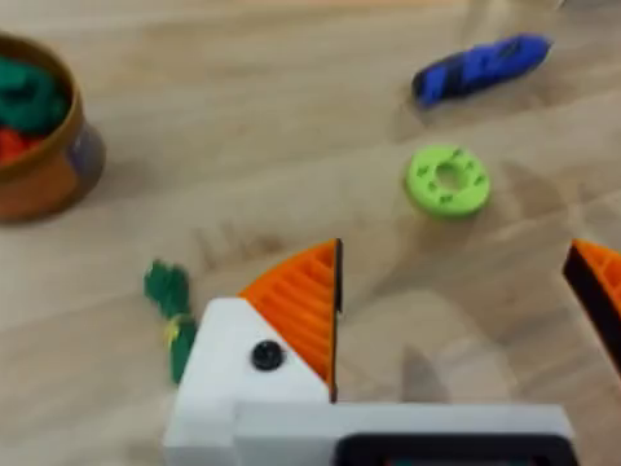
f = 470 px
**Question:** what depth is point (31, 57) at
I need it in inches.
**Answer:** Point (31, 57) sits 16.0 in from the camera.

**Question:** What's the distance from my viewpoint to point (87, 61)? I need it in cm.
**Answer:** The camera sees point (87, 61) at a depth of 53.2 cm.

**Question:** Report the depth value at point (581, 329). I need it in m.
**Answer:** The distance from the camera to point (581, 329) is 0.463 m.

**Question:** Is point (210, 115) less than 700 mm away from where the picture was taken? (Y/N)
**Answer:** Y

